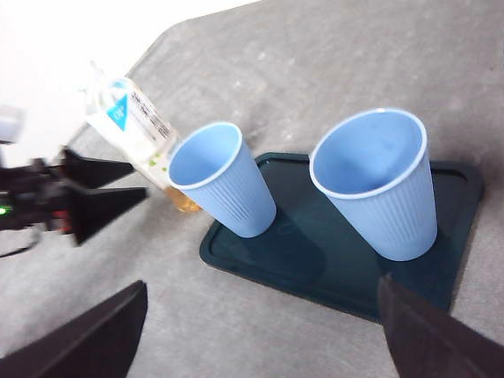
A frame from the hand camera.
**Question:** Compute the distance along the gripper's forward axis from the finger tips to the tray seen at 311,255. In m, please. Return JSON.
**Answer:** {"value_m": 0.229}

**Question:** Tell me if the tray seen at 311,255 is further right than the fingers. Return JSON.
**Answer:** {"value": true}

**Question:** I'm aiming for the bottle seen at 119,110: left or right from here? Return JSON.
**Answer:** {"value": "left"}

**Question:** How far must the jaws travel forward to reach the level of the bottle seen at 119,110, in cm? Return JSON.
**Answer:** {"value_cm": 31.3}

